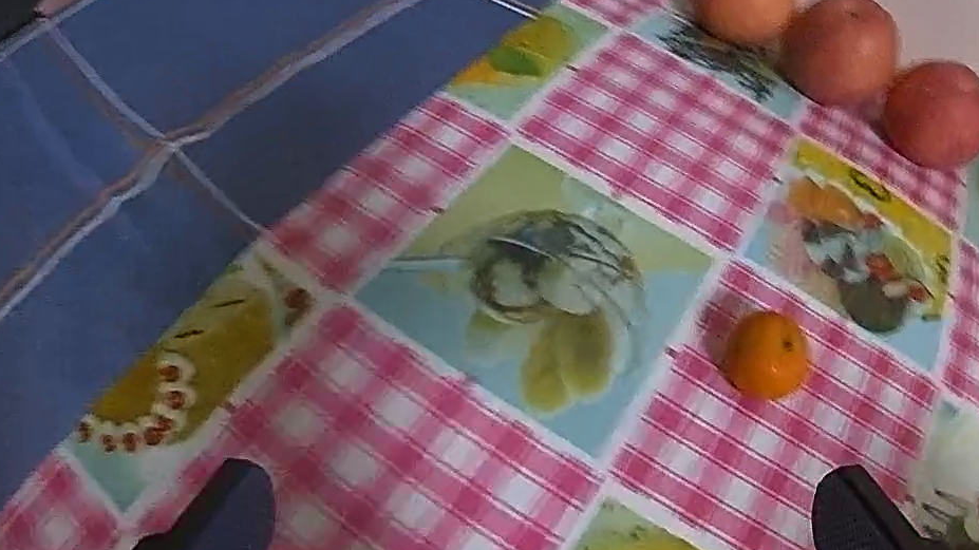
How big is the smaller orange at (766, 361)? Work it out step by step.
True size ≈ 3.4 cm
Edges: (758, 396), (779, 312)
Size in pixels = sqrt((779 - 758)^2 + (396 - 312)^2) = 87 px
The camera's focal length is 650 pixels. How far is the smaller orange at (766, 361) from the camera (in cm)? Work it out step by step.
Depth = focal length * true size / size in pixels = 650 * 3.4 / 87 = 25.4 cm
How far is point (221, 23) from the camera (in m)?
0.339
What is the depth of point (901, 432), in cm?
25.1
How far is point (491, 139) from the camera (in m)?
0.310
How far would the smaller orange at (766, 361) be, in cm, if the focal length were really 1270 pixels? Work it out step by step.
Depth = focal length * true size / size in pixels = 1270 * 3.4 / 87 = 49.6 cm
